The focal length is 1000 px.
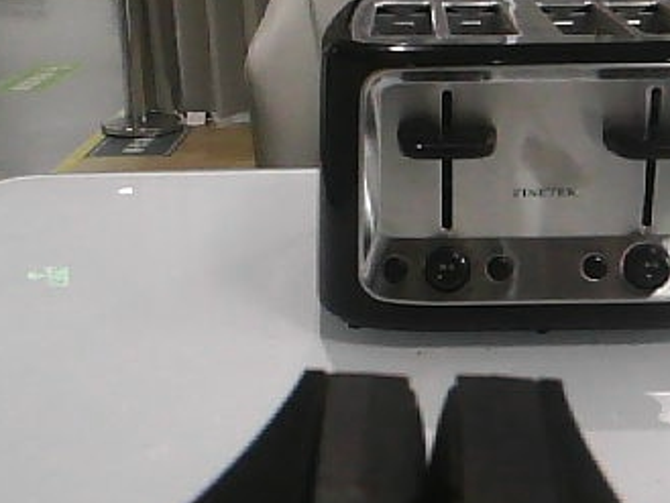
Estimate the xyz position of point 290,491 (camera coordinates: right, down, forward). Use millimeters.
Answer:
(-4, 22, 91)

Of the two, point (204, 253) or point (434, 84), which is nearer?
point (434, 84)

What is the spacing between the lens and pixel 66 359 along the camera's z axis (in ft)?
1.960

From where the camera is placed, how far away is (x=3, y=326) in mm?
644

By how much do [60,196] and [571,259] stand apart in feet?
1.606

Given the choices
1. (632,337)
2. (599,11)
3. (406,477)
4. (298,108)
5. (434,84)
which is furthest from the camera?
(298,108)

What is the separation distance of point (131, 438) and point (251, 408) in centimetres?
6.1

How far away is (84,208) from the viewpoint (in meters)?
0.853

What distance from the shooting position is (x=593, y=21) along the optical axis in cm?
65.7

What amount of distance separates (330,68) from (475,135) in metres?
0.089

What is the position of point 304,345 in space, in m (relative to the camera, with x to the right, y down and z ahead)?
(-0.018, 0.055, 0.599)

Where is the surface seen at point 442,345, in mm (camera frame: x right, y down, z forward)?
(64, 56, 590)

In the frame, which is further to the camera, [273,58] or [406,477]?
[273,58]

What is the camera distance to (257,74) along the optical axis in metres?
1.410

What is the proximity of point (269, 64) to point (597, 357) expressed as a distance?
0.941 metres

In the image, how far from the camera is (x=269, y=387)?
55.3 cm

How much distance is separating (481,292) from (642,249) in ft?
0.317

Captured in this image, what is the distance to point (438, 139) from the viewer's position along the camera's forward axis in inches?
21.28

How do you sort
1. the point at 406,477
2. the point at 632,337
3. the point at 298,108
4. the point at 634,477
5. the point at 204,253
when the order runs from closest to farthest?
the point at 406,477 < the point at 634,477 < the point at 632,337 < the point at 204,253 < the point at 298,108

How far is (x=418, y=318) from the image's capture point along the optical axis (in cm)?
58.4

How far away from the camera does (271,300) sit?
0.661m

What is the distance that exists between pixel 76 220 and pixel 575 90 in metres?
0.450
